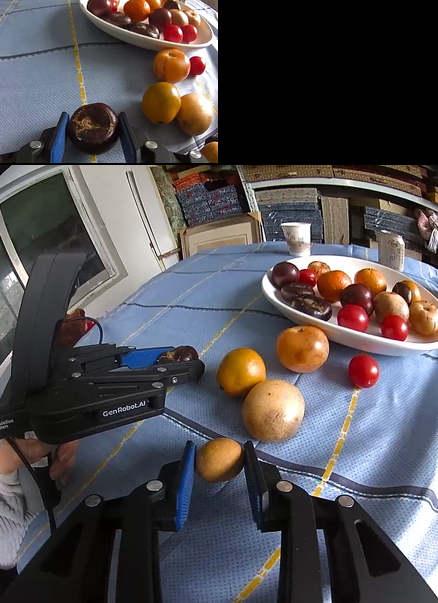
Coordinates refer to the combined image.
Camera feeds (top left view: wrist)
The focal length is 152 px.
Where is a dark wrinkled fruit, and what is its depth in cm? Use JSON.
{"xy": [93, 128], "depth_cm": 10.4}
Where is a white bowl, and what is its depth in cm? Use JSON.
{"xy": [144, 39], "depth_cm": 16.4}
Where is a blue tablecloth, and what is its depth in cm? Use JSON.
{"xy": [16, 70], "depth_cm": 17.5}
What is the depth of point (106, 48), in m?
0.203
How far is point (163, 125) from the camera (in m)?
0.133
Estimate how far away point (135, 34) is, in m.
0.166
